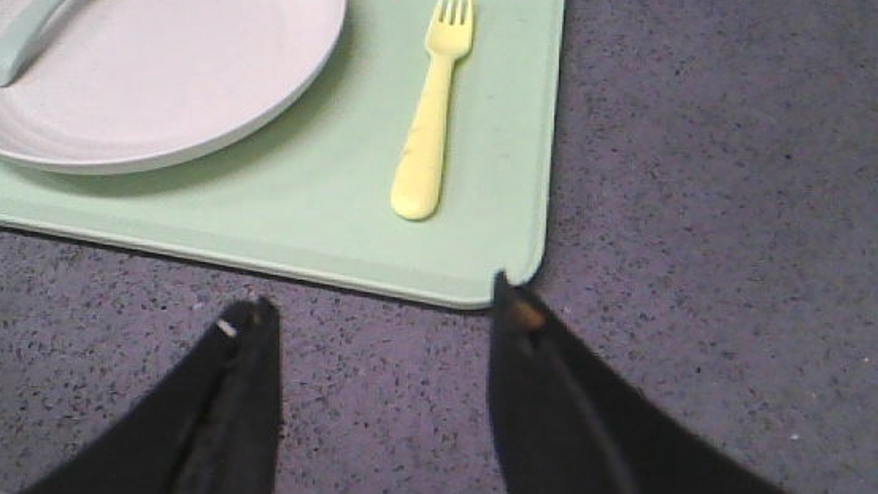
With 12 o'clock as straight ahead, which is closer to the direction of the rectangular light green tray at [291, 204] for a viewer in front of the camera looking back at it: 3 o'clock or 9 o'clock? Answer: 3 o'clock
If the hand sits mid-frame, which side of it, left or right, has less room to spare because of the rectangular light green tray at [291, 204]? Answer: Left
